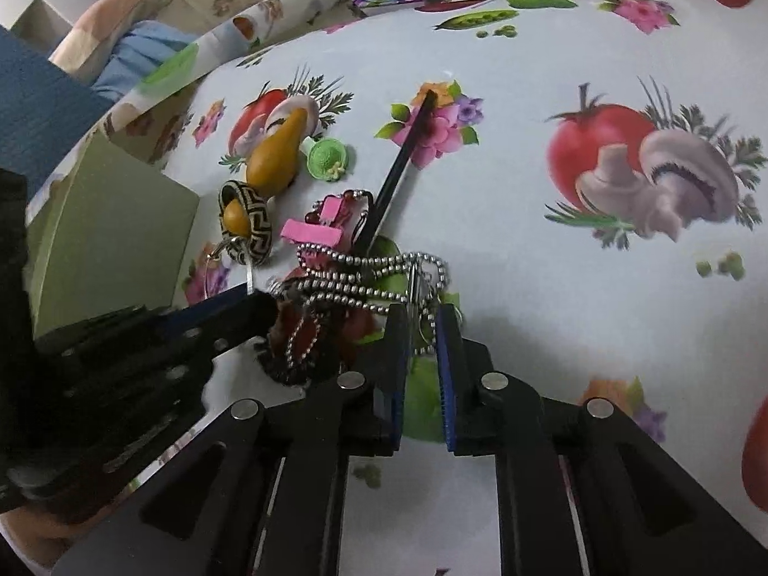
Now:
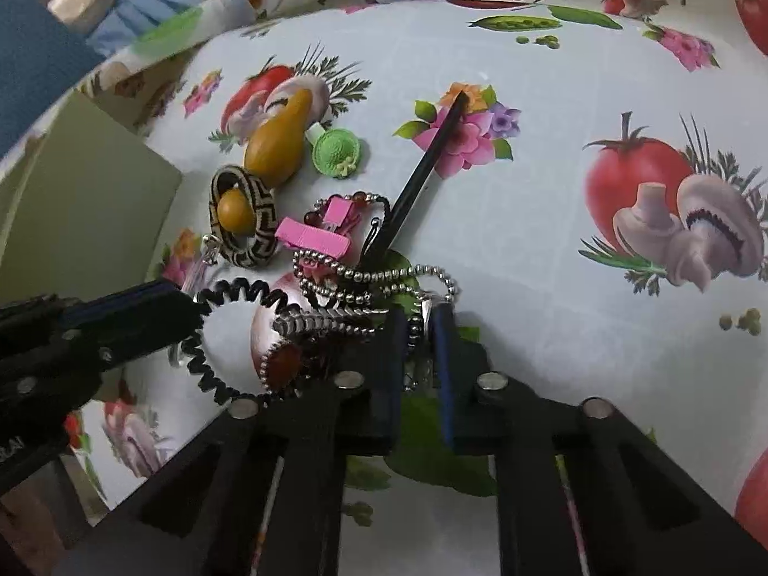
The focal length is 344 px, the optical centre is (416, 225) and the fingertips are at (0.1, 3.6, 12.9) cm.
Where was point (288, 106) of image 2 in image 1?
[284, 125]
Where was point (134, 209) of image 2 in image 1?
[159, 231]
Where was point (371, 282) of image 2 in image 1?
[362, 265]
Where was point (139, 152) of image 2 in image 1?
[158, 182]
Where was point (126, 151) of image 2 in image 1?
[146, 183]
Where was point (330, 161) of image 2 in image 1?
[322, 167]
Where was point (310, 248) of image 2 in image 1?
[309, 242]
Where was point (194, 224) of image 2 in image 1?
[213, 237]
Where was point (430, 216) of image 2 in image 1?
[411, 203]
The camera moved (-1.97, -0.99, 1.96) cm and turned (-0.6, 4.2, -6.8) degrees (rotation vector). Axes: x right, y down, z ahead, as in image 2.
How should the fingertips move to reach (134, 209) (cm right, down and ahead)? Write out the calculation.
In image 1: (159, 231)
Lens distortion: too large to triangulate
Depth ≈ 16.8 cm
Right of the camera ≈ -18.3 cm
Down from the camera ≈ -1.1 cm
From the fingertips = (right, down, depth) − fingertips = (-18.3, -1.1, 16.8) − (0.1, 3.6, 12.9) = (-18.4, -4.7, 3.9) cm
Would the fingertips close on that exact spot? no
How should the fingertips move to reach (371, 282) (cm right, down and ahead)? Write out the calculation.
In image 1: (362, 265)
Lens distortion: small
Corrected for the turn = (362, 265) rotated by (0.6, -4.2, 6.8) degrees = (332, 254)
Disparity in x = 332 − 371 = -39 px
Pixels from centre = 332 − 416 = -84 px
Depth = (focal length × move right − pixels from centre × move ahead) / disparity = (344 × (-1.97) − (-84) × 1.96) / (-39) = (-677.68 − (-164.64)) / (-39) = -513.04 / (-39) = 13.2 cm
Right of the camera = (x − centre x) × depth / focal length = (371 − 416) × 13.2 / 344 = -1.7 cm
Down from the camera = (y − centre y) × depth / focal length = (282 − 225) × 13.2 / 344 = 2.2 cm
From the fingertips = (right, down, depth) − fingertips = (-1.7, 2.2, 13.2) − (0.1, 3.6, 12.9) = (-1.8, -1.4, 0.3) cm
Would the fingertips close on that exact spot? maybe
